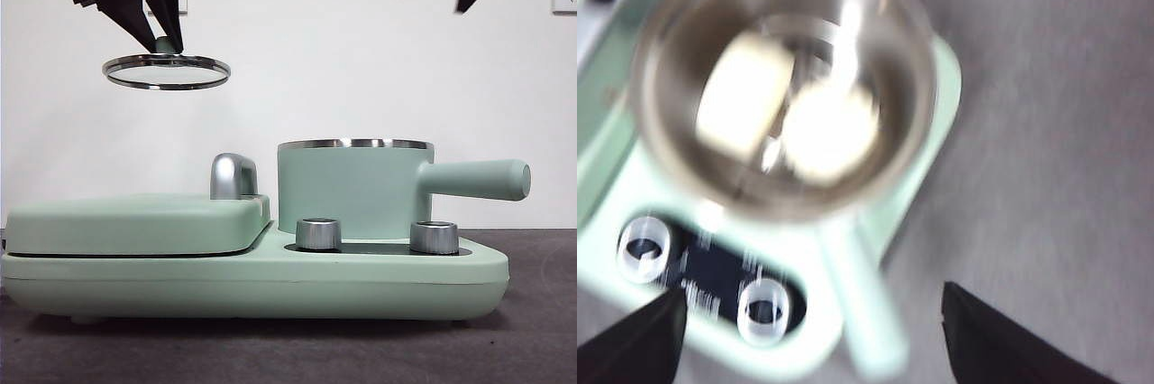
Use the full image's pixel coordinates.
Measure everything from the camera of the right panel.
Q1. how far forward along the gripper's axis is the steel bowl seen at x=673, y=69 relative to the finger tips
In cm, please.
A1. 15.1

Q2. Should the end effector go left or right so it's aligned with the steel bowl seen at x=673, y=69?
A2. left

